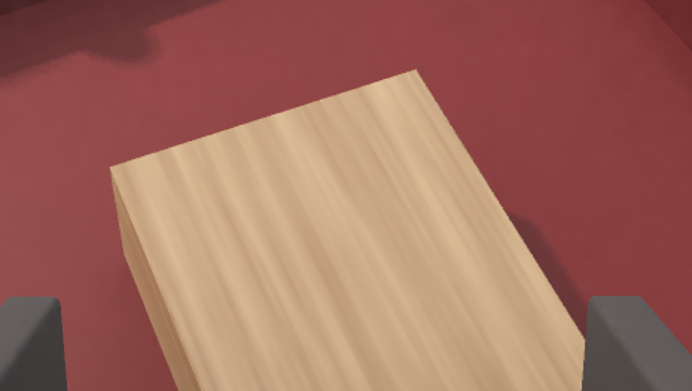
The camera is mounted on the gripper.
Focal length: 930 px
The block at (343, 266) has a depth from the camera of 0.140 m.
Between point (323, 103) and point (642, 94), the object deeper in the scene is point (642, 94).
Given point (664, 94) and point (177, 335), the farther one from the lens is point (664, 94).
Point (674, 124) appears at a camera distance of 0.204 m.
